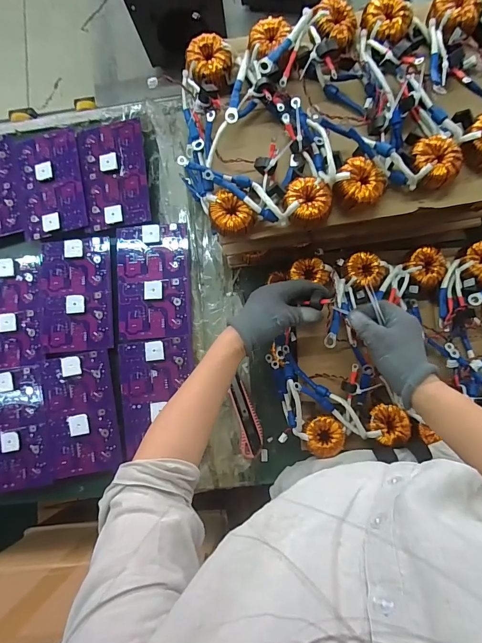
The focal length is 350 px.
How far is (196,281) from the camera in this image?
2.041 feet

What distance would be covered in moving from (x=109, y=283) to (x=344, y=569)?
1.758 ft

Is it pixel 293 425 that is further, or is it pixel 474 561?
pixel 293 425

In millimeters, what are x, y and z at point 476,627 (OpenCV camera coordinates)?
(122, 158, 180)

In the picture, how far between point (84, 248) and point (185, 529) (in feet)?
1.611

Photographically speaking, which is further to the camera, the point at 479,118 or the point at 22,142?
the point at 22,142

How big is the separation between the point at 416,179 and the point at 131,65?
595 millimetres

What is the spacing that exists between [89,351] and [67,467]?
0.193 m

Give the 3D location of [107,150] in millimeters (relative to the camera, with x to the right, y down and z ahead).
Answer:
(-241, -308, 628)

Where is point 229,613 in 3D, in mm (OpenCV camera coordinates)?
(-8, 197, 235)

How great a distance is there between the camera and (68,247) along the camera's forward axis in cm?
61.6

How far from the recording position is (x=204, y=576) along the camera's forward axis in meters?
0.252

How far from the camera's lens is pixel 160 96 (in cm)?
66.6

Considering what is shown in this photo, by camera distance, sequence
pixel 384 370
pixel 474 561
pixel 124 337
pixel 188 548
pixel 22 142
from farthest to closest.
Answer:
pixel 22 142 → pixel 124 337 → pixel 384 370 → pixel 188 548 → pixel 474 561

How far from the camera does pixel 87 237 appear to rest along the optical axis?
0.623 metres

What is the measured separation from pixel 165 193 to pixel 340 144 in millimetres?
325

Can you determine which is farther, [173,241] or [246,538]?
[173,241]

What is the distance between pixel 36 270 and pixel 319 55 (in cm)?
55.7

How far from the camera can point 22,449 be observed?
0.585m

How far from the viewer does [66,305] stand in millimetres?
601

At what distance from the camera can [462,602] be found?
0.191m

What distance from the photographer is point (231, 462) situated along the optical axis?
586 millimetres

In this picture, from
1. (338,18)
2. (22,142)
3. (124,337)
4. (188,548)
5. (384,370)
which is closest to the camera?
(188,548)
